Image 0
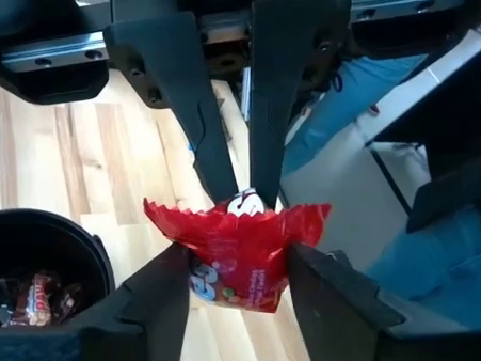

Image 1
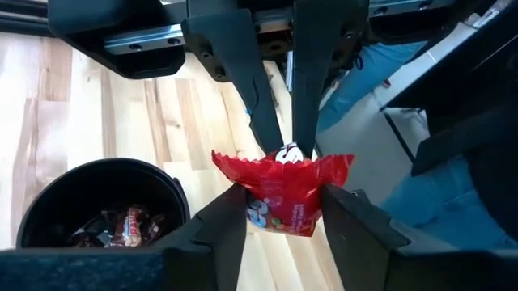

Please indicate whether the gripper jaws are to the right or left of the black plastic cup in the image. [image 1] right
